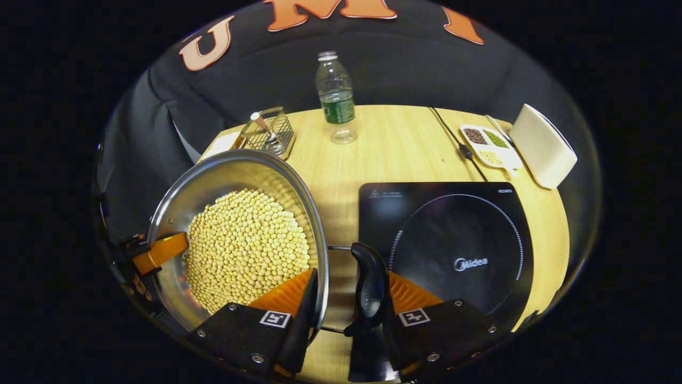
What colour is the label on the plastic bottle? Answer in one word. Green
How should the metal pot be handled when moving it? Hold it firmly by its handle and keep it level so the contents don't spill.
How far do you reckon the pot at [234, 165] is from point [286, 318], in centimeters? 17.3
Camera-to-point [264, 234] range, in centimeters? 16.5
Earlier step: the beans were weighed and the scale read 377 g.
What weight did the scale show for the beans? 377 g
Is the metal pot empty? No, it holds a lot of small, round, yellowish beans.
